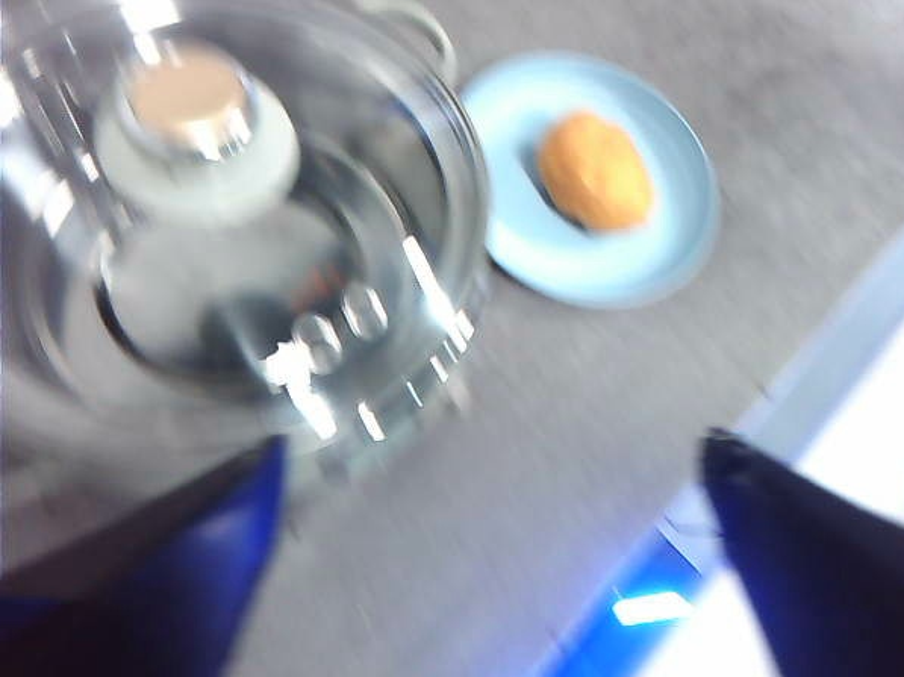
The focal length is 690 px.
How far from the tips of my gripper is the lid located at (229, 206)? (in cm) 17.6 cm.
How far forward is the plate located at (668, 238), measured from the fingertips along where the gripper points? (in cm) 37.3 cm ahead.
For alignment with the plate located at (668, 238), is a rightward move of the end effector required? yep
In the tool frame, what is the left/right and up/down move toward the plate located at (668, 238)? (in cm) The gripper should go 12.5 cm to the right and 5.2 cm down.
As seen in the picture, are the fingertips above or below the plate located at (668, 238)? In the picture, the fingertips are below the plate located at (668, 238).
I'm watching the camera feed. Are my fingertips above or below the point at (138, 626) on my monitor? In the image, the fingertips are above the point at (138, 626).
